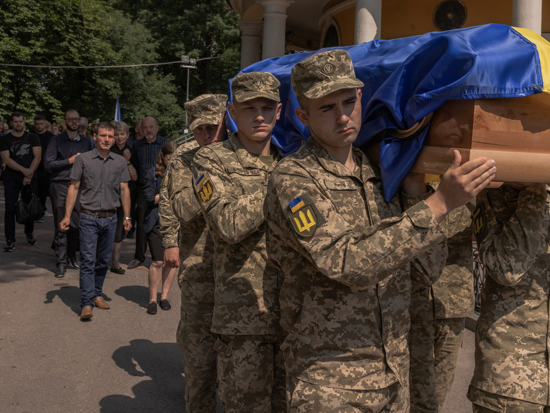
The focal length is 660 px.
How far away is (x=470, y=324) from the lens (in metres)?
6.79

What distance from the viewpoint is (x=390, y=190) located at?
2.68 meters

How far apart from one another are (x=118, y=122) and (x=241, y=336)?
6436 mm

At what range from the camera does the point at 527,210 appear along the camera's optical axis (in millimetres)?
2904

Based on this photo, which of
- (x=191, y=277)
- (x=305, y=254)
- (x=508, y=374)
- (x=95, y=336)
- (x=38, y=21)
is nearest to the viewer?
(x=305, y=254)

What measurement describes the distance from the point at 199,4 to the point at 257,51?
25.0 metres

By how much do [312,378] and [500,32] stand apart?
1.64m

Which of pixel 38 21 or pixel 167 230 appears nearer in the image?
pixel 167 230

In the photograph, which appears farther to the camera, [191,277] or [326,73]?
[191,277]

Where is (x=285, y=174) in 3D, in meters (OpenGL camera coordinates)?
(0.04, 0.12, -2.52)

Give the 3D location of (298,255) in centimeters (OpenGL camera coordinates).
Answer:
(9, -20, -264)

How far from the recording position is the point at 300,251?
243 centimetres

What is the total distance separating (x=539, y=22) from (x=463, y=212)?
24.1ft

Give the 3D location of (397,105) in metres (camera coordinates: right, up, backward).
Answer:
(0.52, 0.43, -2.75)

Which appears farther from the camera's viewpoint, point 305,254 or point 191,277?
point 191,277

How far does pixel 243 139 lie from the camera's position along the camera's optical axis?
3.77m

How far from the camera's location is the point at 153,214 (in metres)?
7.94

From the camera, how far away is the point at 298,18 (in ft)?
61.7

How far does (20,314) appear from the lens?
7192mm

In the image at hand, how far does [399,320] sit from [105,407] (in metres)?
2.99

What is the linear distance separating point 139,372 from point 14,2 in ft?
105

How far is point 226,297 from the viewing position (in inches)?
137

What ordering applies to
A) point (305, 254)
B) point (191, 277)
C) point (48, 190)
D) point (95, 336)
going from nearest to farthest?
1. point (305, 254)
2. point (191, 277)
3. point (95, 336)
4. point (48, 190)
